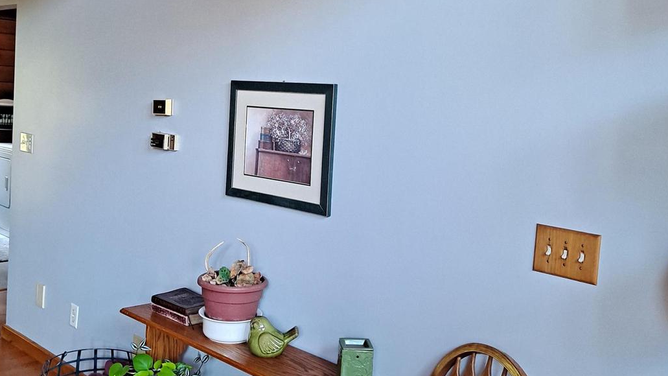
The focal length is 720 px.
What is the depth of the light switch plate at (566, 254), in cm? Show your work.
Endpoints: (533, 248), (599, 260)
Actual size ~ 18.0 cm
Apparent size = sqrt((599 - 533)**2 + (260 - 248)**2) = 67 px
Depth = focal length * actual size / apparent size = 720 * 18.0 / 67 = 193.4 cm
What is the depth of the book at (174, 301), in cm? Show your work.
Endpoints: (152, 296), (199, 310)
Actual size ~ 20.5 cm
Apparent size = sqrt((199 - 152)**2 + (310 - 296)**2) = 49 px
Depth = focal length * actual size / apparent size = 720 * 20.5 / 49 = 301.2 cm
